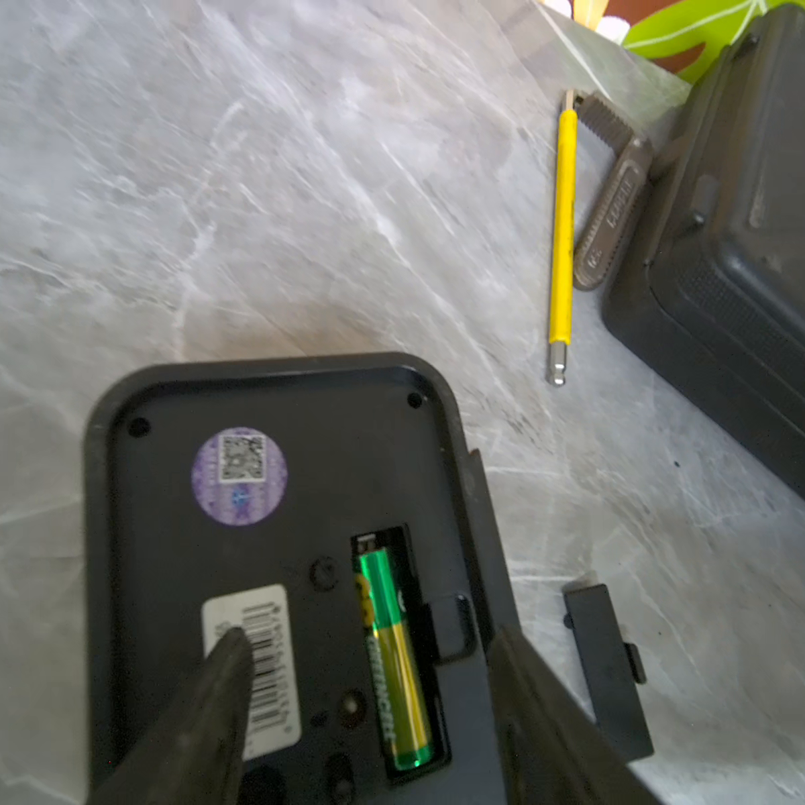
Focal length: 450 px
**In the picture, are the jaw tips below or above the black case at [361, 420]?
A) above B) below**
B

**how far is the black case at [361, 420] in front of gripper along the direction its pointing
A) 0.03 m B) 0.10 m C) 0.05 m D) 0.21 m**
C

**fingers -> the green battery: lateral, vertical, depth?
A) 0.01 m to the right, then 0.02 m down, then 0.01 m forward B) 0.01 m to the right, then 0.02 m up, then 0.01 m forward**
A

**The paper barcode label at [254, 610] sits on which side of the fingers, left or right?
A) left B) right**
A

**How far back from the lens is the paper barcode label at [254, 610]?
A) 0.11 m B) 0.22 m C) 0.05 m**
A

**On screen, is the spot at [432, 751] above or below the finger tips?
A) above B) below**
B

